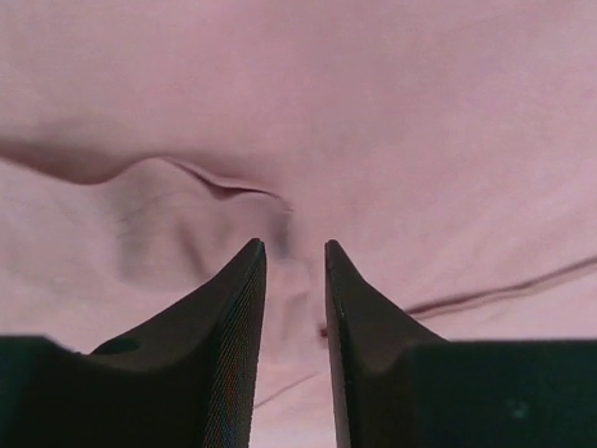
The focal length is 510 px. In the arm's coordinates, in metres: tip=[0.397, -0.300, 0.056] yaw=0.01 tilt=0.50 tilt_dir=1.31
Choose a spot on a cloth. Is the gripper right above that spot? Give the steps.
Cloth: at (443, 72)
Where the gripper would land: (281, 201)
Offset right in the image ≈ 0.055 m
Offset up in the image ≈ 0.044 m
Image right, in the arm's axes = (cos(yaw), sin(yaw)) = (cos(0.01), sin(0.01)) = (1.000, 0.010)
Image up, in the arm's axes = (-sin(yaw), cos(yaw)) = (-0.010, 1.000)
Move = offset right × image right + offset up × image up = 0.055 × (1.000, 0.010) + 0.044 × (-0.010, 1.000) = (0.055, 0.045) m
Goal = tip + move = (0.397, -0.300) + (0.055, 0.045) = (0.452, -0.255) m
Length of the move = √(0.055² + 0.045²) = 0.071 m
Lined up (within 0.02 m)? 0.071 ≥ 0.02, so no
